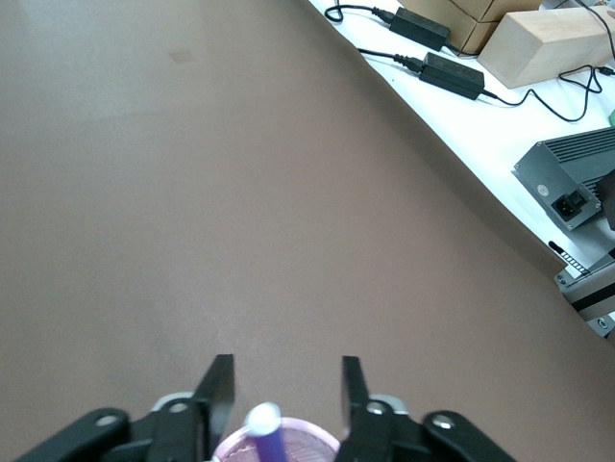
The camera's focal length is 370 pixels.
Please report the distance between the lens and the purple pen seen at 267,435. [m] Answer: Around 0.143 m.
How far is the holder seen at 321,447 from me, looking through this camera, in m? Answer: Around 0.221 m.
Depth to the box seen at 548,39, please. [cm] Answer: Around 58.9 cm.
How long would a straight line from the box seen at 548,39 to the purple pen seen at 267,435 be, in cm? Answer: Around 71.2 cm.
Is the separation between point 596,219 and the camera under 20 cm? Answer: No.
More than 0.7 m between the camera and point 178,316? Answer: No.
